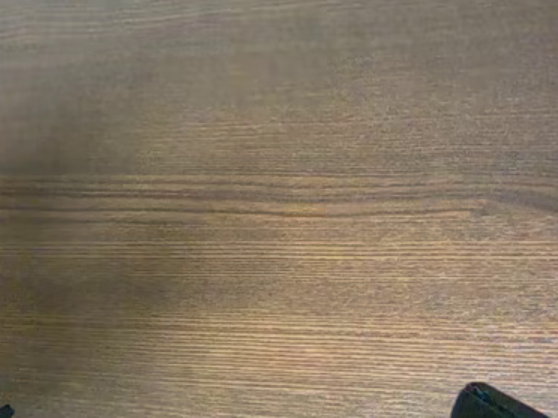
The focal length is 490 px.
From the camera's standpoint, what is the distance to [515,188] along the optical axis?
30.6 cm

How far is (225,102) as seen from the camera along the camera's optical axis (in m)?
0.351

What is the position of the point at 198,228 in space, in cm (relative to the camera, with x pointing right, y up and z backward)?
(-5.1, -1.3, -30.7)

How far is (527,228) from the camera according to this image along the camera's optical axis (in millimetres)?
294

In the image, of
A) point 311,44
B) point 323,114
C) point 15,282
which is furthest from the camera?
point 311,44

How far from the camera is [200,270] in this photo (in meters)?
0.294

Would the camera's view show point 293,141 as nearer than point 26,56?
Yes

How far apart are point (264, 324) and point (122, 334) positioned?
0.085 meters

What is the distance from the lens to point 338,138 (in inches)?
13.02

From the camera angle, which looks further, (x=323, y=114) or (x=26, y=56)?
(x=26, y=56)

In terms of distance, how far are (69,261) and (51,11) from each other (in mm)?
243

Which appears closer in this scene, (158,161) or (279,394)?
(279,394)

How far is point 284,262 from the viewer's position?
0.293m

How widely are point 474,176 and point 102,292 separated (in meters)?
0.240

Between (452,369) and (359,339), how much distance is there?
4.9 centimetres

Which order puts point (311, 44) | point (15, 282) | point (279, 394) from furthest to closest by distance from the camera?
point (311, 44) > point (15, 282) > point (279, 394)

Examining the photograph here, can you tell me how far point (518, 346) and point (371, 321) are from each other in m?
0.075

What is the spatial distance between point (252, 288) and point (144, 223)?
0.084 meters

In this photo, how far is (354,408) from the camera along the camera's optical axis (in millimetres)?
254

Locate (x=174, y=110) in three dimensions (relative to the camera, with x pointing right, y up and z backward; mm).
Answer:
(-76, 72, -352)

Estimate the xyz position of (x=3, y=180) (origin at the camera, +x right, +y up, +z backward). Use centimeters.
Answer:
(-20.0, 2.1, -33.5)

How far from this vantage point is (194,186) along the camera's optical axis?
0.321 meters

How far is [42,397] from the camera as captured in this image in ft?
0.866
